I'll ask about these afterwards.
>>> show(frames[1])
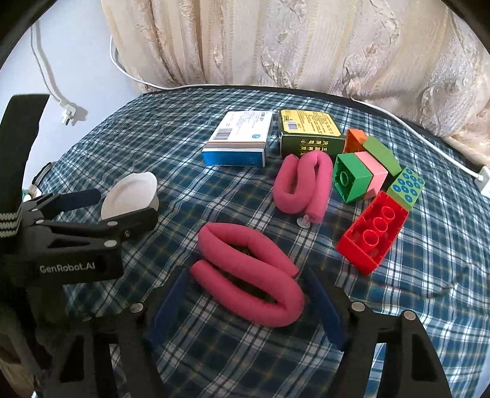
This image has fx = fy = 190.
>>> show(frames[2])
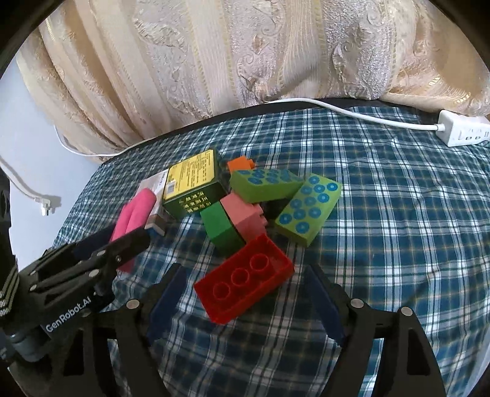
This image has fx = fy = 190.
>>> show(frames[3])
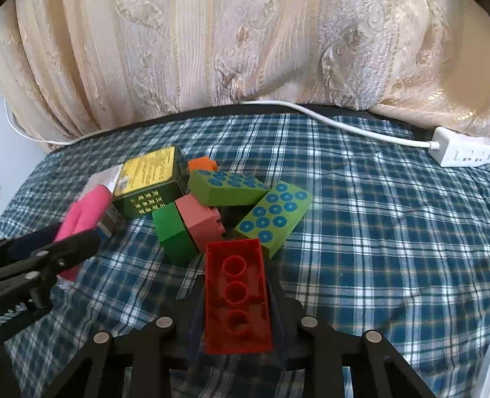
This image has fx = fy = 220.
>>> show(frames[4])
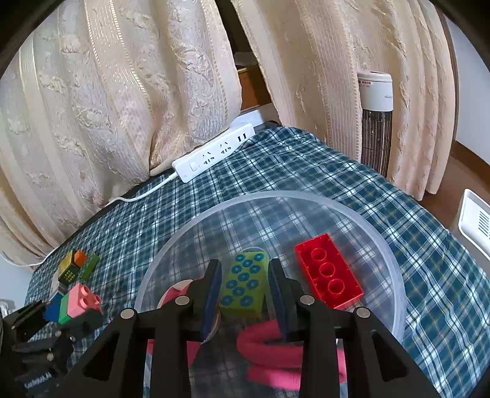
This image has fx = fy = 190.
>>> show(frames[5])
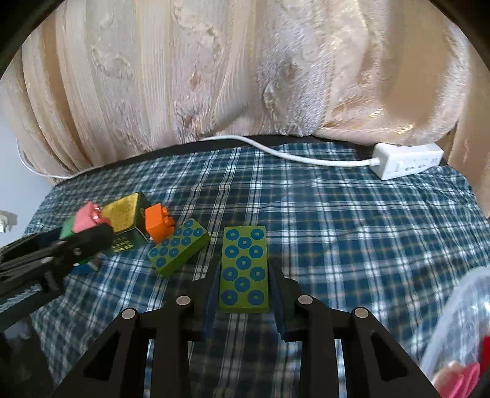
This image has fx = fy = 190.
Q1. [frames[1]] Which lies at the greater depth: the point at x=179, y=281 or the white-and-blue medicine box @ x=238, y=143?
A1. I'd go with the white-and-blue medicine box @ x=238, y=143.

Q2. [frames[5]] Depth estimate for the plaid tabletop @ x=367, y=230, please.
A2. Looks like 16.2 cm.

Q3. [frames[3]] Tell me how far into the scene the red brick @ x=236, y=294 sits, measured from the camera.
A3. Estimated at 10.5 cm.

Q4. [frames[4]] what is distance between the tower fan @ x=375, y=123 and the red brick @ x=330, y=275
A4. Approximately 46.9 cm.

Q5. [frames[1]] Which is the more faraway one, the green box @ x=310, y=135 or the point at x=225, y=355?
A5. The farther one is the green box @ x=310, y=135.

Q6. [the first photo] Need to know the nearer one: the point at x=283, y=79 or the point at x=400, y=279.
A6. It looks like the point at x=400, y=279 is nearer.

